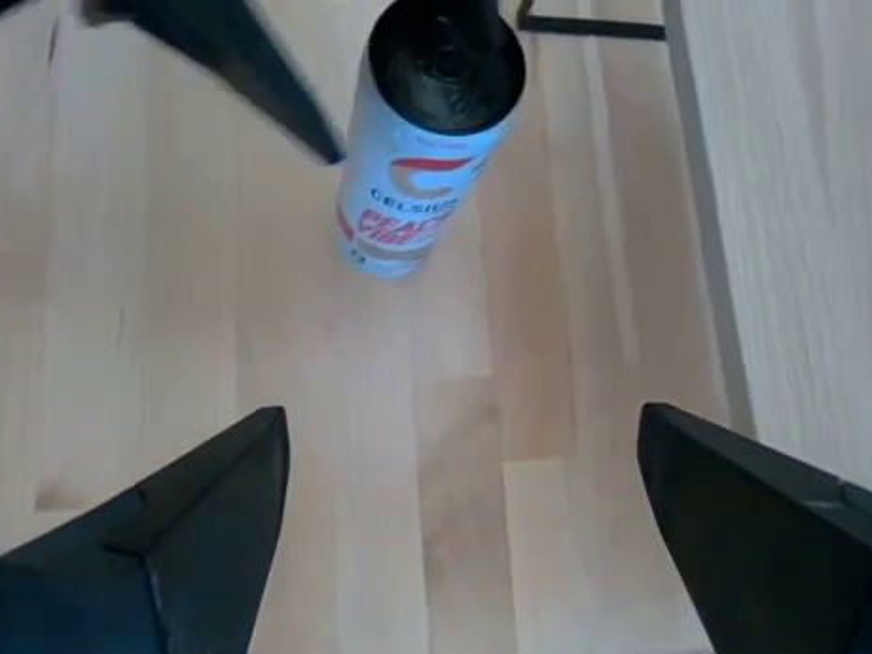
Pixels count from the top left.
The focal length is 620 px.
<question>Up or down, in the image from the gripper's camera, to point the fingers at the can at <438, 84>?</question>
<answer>up</answer>
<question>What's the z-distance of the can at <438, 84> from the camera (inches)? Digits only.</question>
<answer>8.1</answer>
